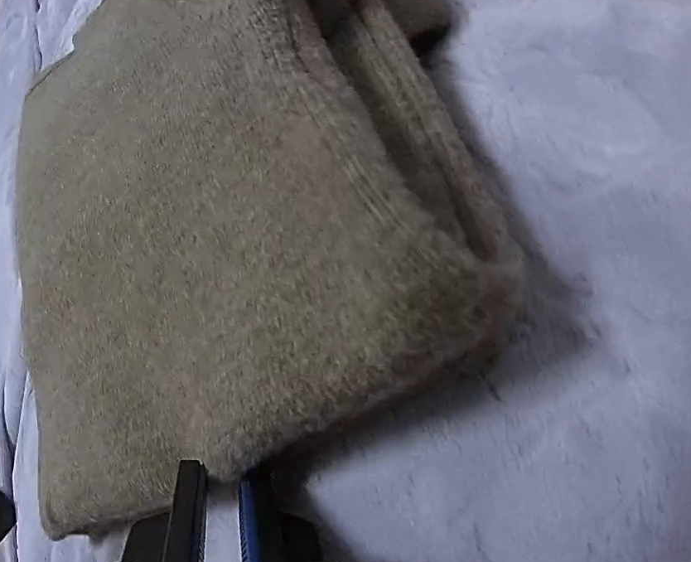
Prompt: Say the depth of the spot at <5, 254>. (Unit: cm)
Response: Depth: 39.6 centimetres.

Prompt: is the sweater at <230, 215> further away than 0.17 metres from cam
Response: no

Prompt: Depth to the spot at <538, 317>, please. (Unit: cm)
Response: Around 7.7 centimetres.

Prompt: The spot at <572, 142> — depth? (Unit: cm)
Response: Depth: 7.8 centimetres.

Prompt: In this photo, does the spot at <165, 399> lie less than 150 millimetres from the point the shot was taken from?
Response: yes

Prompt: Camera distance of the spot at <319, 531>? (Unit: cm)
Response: It's 9.3 centimetres away.

